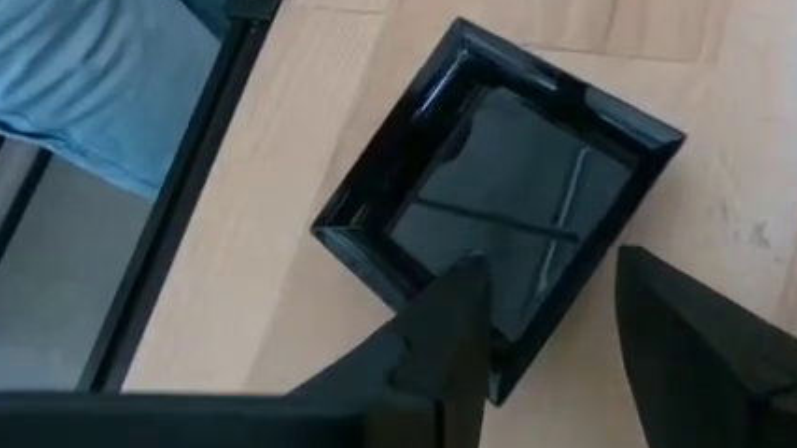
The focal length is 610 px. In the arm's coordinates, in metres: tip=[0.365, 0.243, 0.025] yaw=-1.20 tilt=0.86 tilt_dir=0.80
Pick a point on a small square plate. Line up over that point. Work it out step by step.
Small square plate: pixel (510, 165)
Spot straight below the gripper: (575, 287)
Error right in the image ≈ -0.015 m
Error up in the image ≈ 0.030 m
Image right, in the arm's axes = (cos(yaw), sin(yaw)) = (cos(-1.20), sin(-1.20)) = (0.362, -0.932)
Image up, in the arm's axes = (-sin(yaw), cos(yaw)) = (0.932, 0.362)
Move = error right * image right + error up * image up = -0.015 * (0.362, -0.932) + 0.030 * (0.932, 0.362) = (0.023, 0.025) m
New position = tip + move = (0.365, 0.243) + (0.023, 0.025) = (0.388, 0.268) m
Distance to move = sqrt(0.023^2 + 0.025^2) = 0.034 m
Lined up before the move (within 0.02 m)? 0.034 >= 0.02, so no
